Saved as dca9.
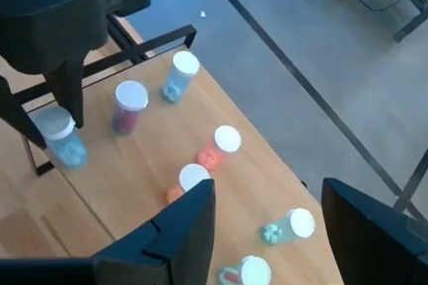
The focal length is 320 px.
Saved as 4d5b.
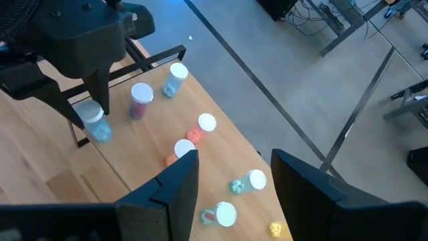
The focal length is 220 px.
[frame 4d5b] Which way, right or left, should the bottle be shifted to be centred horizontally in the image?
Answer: right
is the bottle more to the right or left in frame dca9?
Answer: left
